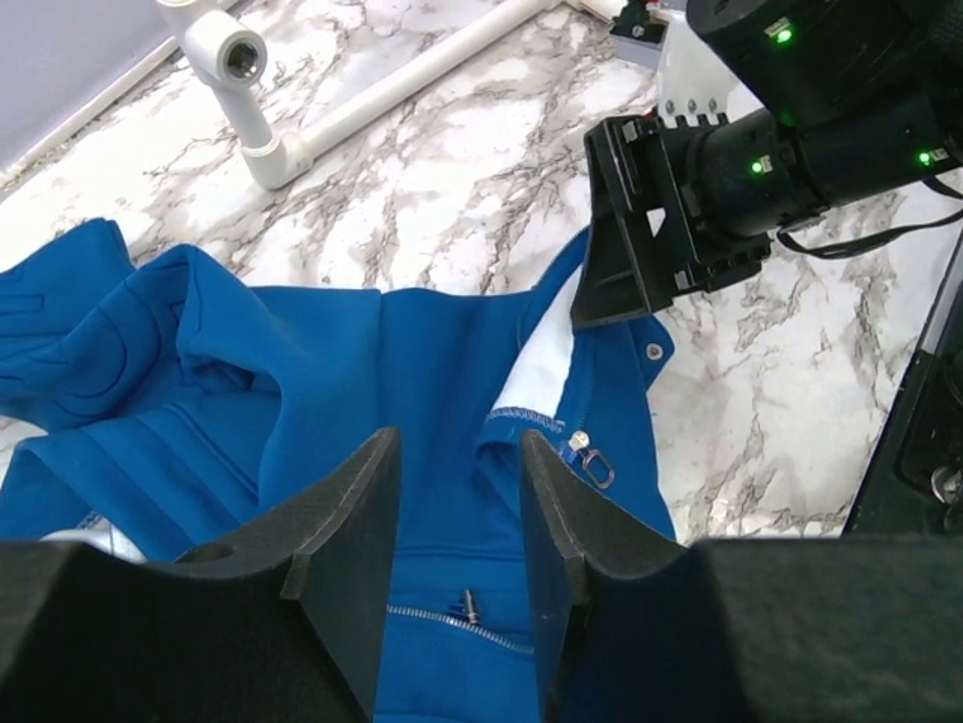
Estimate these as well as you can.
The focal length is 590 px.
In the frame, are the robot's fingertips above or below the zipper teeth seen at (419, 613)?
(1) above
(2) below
1

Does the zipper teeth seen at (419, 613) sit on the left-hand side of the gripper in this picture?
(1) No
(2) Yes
2

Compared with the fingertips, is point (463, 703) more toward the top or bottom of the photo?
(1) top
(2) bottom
2

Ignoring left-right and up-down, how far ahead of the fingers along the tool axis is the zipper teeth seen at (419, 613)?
21 mm.

